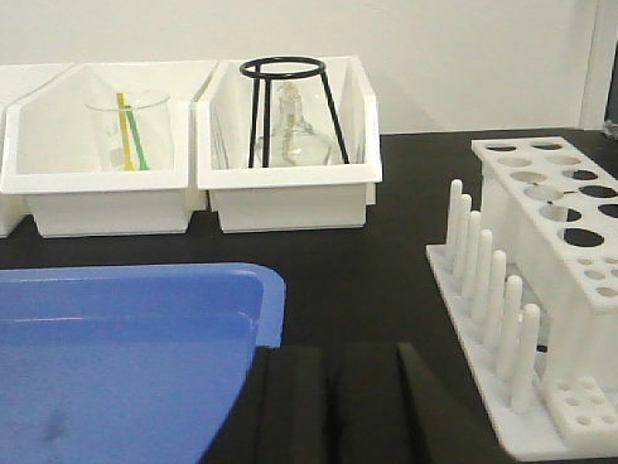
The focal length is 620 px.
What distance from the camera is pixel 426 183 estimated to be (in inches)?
25.11

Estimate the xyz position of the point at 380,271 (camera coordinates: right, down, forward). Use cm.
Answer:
(5.6, 3.1, 48.5)

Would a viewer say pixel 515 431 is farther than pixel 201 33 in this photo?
No

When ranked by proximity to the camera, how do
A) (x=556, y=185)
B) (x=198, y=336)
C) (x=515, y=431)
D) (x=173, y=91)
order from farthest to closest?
1. (x=173, y=91)
2. (x=198, y=336)
3. (x=556, y=185)
4. (x=515, y=431)

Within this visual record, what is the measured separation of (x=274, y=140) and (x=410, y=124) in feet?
0.892

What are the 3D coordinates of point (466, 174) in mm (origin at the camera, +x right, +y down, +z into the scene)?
(168, -61, 658)

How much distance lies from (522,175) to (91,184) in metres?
0.336

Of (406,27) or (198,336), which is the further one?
(406,27)

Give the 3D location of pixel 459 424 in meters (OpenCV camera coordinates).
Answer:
(0.021, 0.026, 0.085)

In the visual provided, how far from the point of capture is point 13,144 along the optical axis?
0.528 metres

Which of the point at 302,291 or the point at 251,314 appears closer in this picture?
the point at 251,314

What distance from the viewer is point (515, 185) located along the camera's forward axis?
386 millimetres

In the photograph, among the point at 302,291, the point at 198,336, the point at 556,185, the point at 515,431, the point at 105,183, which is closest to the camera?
the point at 515,431

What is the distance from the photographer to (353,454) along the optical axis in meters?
0.082

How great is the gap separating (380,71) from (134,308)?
0.459 m

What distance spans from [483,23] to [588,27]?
12.7 centimetres

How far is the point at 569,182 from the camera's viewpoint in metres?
0.384

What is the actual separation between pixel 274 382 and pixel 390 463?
0.95 inches

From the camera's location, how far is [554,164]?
416 mm

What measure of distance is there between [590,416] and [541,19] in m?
0.557

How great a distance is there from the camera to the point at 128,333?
16.67 inches

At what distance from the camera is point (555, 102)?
77.7cm

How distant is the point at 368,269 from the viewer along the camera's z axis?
489 mm
